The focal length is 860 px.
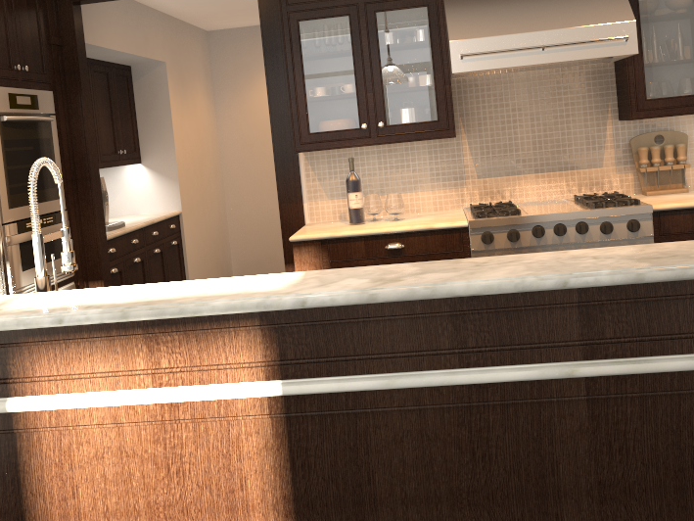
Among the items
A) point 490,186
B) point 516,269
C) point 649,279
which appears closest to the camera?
point 649,279

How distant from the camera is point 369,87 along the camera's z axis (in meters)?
4.73

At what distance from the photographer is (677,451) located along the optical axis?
6.03ft

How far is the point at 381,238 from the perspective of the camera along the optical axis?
14.9 feet

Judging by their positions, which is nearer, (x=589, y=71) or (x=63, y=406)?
(x=63, y=406)

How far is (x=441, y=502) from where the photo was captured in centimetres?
190

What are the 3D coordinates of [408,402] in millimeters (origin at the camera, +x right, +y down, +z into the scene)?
(129, 298, 1867)

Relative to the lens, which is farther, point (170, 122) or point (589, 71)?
point (170, 122)

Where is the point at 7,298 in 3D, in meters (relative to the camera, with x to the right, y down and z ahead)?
(-0.86, 0.09, 2.18)

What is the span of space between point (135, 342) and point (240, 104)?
22.9 ft

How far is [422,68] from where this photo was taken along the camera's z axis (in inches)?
185

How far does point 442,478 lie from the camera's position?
1895 mm

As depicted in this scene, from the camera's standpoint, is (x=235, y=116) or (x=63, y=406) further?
(x=235, y=116)

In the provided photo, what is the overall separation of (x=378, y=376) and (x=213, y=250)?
6527 millimetres

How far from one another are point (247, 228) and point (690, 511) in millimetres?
7246

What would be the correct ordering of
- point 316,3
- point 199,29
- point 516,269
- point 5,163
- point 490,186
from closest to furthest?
point 516,269 < point 5,163 < point 316,3 < point 490,186 < point 199,29

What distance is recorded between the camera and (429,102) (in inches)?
186

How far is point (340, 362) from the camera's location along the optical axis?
6.13 feet

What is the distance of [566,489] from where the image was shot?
6.14 feet

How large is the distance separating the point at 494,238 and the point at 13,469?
2935 millimetres

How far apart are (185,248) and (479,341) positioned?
5.74m

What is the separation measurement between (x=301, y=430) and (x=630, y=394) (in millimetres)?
690

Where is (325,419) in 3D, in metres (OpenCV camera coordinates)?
(-0.05, 0.34, 1.90)
